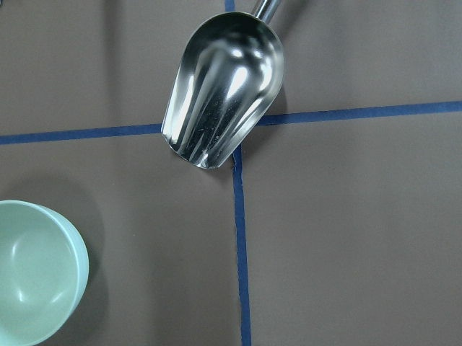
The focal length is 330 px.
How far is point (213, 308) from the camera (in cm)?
34.0
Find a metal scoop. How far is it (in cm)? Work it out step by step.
Location: (223, 86)
Endpoints: (202, 168), (249, 14)
Apparent size = sqrt((249 - 202)**2 + (168 - 14)**2) = 161 px
Physical size ~ 14.9 cm
Distance = focal length * physical size / apparent size = 330 * 14.9 / 161 = 30.5 cm
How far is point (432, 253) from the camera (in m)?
0.317
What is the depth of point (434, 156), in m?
0.320
